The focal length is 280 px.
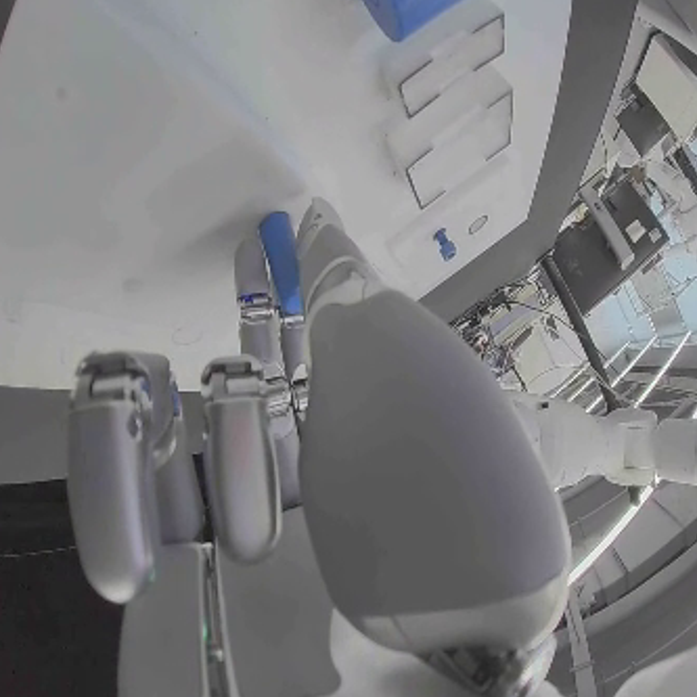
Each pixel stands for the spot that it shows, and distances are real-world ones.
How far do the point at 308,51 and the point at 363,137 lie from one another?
0.047 m

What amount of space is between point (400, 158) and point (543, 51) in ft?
0.352

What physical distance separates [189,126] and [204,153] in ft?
0.040

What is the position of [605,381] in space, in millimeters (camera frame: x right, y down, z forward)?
(567, 69, 465)

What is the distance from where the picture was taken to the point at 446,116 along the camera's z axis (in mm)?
116

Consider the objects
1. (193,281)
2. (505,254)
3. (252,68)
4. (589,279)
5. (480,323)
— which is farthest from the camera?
(589,279)

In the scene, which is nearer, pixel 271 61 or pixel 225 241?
pixel 271 61

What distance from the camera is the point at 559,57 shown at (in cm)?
10.8

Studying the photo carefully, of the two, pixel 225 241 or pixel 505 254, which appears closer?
pixel 225 241

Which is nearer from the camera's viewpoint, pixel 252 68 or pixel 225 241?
pixel 252 68

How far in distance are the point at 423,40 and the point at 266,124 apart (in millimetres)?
71

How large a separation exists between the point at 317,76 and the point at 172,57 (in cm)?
5.2

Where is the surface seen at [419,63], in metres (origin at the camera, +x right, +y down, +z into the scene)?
(0.030, -0.098, 0.094)

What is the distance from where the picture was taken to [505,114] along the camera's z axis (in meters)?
0.116

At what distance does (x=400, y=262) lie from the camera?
241mm

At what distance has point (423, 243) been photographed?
0.230 metres

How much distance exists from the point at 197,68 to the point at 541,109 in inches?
8.40

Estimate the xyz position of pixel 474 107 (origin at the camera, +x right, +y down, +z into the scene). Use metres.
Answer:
(0.063, -0.097, 0.113)

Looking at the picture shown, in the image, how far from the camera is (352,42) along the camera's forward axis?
80 millimetres

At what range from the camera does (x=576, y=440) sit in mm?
318

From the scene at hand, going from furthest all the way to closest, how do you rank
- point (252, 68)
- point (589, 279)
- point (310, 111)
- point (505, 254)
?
point (589, 279), point (505, 254), point (310, 111), point (252, 68)

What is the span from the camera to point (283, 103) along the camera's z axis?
0.091 metres

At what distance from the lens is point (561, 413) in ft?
1.084
